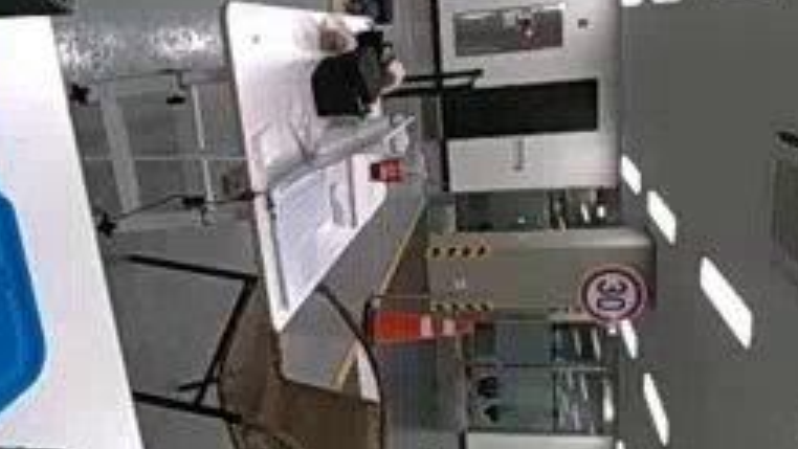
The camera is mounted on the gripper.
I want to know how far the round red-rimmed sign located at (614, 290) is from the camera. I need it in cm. 482.1 centimeters.
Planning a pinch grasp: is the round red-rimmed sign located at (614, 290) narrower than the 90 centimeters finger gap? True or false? True.
